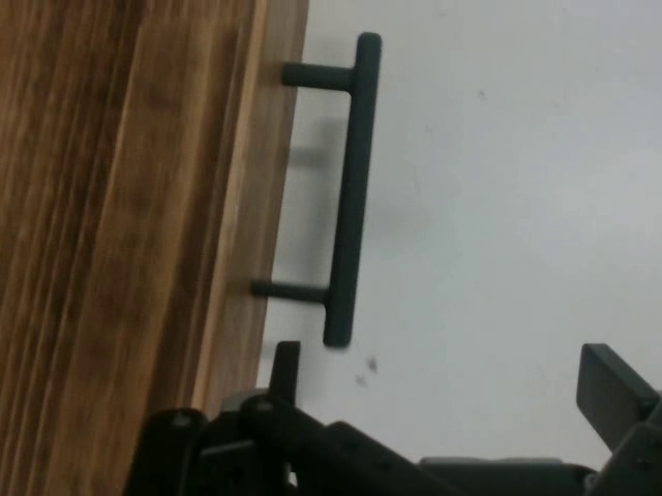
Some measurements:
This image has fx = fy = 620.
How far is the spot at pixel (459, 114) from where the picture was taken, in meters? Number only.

0.429

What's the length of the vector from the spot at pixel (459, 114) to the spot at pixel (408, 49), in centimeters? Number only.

6.2

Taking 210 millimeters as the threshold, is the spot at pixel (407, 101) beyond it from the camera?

Yes.

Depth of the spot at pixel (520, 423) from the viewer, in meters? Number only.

0.375

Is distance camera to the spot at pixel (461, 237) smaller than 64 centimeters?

Yes.

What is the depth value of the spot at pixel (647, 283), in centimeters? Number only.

38.7

